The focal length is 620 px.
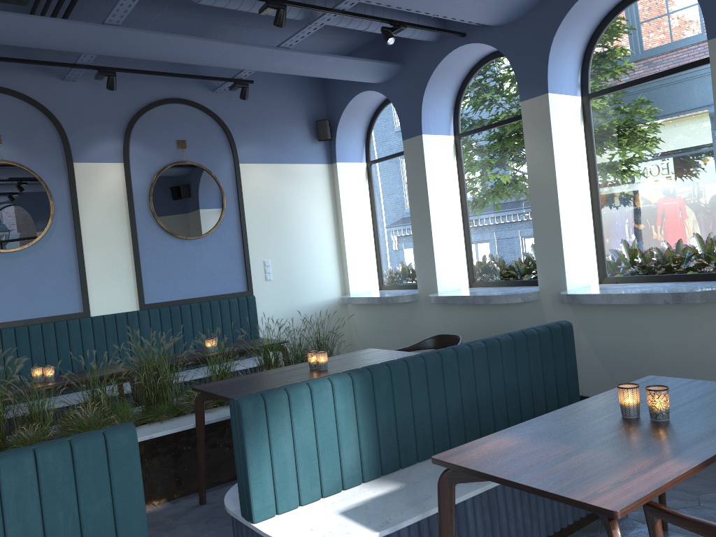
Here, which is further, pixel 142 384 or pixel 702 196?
pixel 702 196

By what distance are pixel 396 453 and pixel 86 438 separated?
1378 millimetres

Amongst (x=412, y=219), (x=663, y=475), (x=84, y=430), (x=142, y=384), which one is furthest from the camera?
(x=412, y=219)

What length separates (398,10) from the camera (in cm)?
578

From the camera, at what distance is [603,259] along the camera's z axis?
550 centimetres

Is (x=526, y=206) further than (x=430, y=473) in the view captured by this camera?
Yes

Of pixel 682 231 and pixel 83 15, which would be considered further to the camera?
pixel 83 15

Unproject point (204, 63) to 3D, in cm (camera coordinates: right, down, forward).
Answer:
(-141, -189, 570)

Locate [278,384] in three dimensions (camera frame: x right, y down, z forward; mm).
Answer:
(-474, 696, 3707)

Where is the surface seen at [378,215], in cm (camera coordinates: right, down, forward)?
(27, -69, 805)

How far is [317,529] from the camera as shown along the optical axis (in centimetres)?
236

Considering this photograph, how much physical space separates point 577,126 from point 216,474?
13.6 ft

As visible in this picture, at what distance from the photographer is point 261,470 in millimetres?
2489

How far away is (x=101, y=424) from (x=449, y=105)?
470cm

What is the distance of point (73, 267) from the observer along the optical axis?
239 inches

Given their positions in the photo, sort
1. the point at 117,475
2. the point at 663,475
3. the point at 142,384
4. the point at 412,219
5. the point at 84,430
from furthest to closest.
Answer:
the point at 412,219 → the point at 142,384 → the point at 84,430 → the point at 117,475 → the point at 663,475

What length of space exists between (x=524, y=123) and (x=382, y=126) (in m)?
2.66

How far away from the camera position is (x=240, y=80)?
6.62 meters

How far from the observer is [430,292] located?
666 cm

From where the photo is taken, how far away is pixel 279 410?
100 inches

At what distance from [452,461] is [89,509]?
1242 mm

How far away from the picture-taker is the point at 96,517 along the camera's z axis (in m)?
2.12

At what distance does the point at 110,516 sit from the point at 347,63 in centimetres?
513
